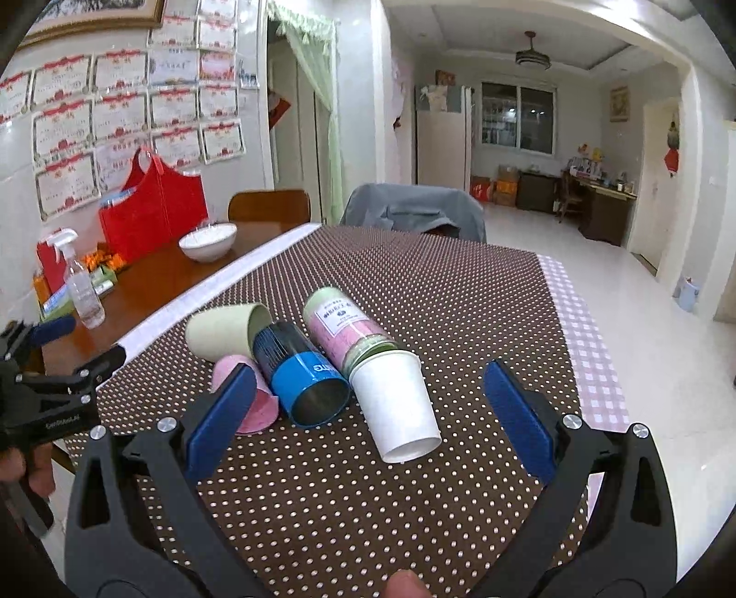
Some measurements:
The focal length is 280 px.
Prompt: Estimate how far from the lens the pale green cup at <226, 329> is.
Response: That's 11.6 inches.

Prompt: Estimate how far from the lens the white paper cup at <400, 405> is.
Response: That's 8.6 inches.

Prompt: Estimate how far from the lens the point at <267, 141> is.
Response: That's 57.8 inches.

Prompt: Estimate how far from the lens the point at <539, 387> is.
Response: That's 10.9 inches.

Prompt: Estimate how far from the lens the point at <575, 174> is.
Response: That's 133.5 inches.

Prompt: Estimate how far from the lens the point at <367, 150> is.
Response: That's 87.4 inches.

